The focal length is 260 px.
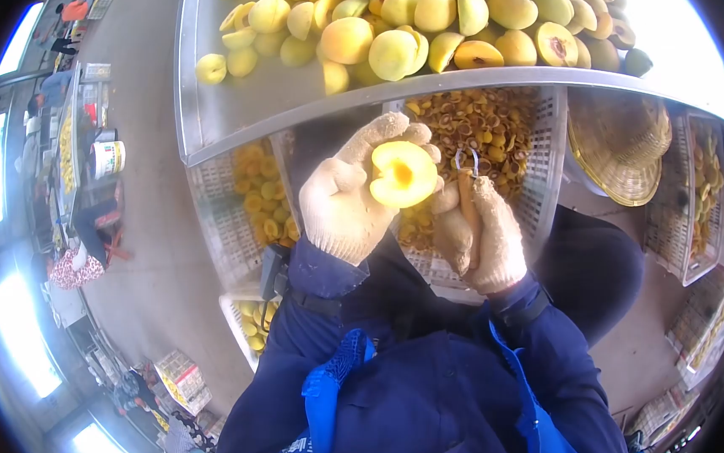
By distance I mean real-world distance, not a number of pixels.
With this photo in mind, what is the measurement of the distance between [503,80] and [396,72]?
0.13m

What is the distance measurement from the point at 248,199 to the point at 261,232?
0.12 meters

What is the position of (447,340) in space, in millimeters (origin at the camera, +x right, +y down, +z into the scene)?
(102, 135, 277)

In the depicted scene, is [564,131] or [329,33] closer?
[329,33]

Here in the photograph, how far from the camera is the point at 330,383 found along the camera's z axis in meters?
0.24

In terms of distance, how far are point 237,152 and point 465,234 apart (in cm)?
82.6

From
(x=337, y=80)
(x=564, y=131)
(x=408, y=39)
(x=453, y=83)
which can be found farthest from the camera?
(x=564, y=131)

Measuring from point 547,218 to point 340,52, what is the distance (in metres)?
0.45

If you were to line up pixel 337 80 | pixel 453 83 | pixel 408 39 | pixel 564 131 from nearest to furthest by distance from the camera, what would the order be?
pixel 408 39 → pixel 453 83 → pixel 337 80 → pixel 564 131

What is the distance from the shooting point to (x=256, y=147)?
77.4cm

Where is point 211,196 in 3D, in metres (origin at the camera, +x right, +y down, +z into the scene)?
(-0.470, -0.093, 0.713)

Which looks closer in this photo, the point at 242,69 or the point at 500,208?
the point at 500,208

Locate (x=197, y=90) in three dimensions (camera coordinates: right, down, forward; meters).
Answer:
(-0.358, -0.296, 0.425)

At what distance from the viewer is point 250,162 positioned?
78.9 centimetres

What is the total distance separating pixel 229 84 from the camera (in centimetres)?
40.8

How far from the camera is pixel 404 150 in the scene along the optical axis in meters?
0.25

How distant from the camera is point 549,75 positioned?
21.7cm

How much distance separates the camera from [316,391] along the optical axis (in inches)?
8.52

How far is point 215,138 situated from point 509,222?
51.2cm

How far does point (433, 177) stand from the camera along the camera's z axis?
255mm

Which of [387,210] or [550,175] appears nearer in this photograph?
[387,210]

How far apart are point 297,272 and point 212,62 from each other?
0.40 meters

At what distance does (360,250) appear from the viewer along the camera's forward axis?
0.27m
